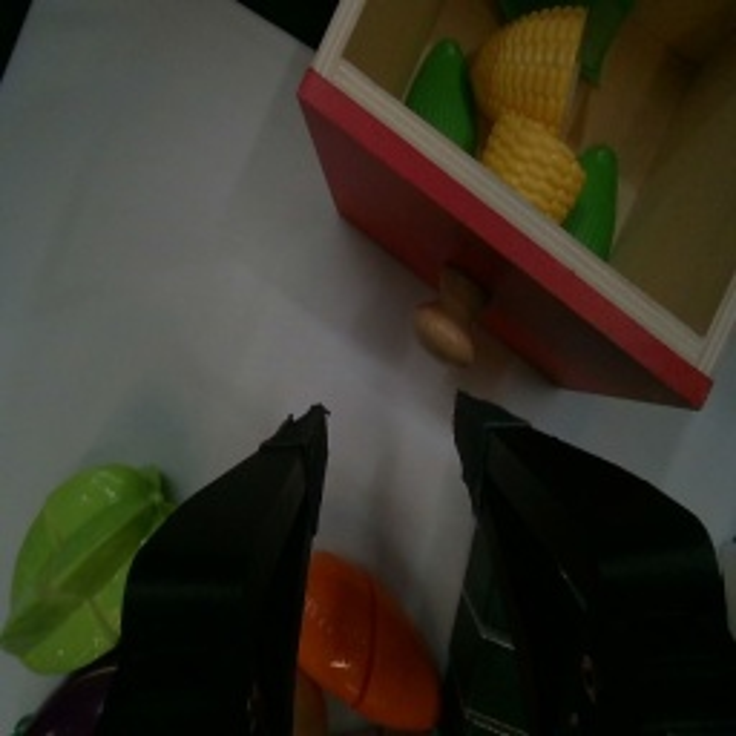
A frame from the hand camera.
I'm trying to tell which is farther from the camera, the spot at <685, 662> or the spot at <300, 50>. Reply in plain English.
The spot at <300, 50>, it's more distant.

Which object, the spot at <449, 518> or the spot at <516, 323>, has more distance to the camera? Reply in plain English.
The spot at <449, 518> sits farther back.

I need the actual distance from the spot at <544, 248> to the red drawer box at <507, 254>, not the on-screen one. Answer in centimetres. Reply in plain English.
That's roughly 0.9 cm.

